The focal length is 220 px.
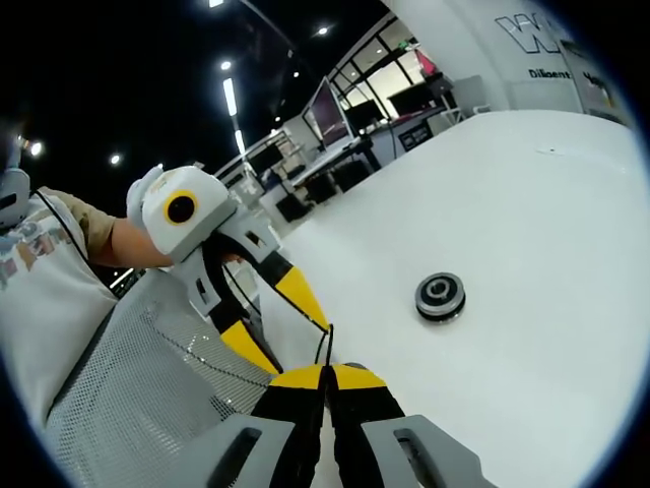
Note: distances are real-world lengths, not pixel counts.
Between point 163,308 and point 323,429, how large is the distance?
0.23m

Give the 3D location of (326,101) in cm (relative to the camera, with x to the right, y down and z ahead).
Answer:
(-0.4, -53.5, 59.0)

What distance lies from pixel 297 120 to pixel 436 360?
497.5 cm

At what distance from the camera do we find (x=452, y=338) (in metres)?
0.14

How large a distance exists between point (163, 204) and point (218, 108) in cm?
353.2

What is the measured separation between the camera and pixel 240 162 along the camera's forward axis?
3.94 meters

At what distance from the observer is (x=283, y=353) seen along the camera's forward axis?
0.736 feet

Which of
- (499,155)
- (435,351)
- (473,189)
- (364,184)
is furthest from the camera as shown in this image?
(364,184)

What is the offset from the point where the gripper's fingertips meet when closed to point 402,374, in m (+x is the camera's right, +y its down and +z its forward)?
(0.052, 0.025, 0.011)

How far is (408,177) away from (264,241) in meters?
0.41

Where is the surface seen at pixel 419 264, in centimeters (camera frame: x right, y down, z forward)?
(10.0, 0.7, 21.8)

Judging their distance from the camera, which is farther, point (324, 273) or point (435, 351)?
point (324, 273)

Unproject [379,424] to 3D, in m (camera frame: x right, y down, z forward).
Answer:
(0.016, 0.051, 0.050)

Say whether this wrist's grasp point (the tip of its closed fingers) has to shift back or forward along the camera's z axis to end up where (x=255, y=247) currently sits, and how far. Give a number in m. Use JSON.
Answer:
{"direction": "forward", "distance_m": 0.034}

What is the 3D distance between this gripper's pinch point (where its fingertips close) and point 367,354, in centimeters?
5.6

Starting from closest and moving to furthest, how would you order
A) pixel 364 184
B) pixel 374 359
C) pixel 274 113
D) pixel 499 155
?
pixel 374 359 < pixel 499 155 < pixel 364 184 < pixel 274 113

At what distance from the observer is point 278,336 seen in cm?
25.5

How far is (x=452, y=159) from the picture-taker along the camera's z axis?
0.40m

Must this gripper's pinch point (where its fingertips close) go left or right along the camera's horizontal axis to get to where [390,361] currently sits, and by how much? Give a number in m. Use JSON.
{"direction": "right", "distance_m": 0.046}

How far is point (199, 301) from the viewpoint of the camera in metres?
0.15

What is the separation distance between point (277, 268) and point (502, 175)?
1.194 ft

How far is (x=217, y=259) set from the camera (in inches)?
7.28

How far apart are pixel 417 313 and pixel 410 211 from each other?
196 millimetres

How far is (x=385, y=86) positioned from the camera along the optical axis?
2.56 meters

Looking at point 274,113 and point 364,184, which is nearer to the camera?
point 364,184

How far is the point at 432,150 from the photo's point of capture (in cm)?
51.6

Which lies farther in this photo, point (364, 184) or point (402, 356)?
point (364, 184)
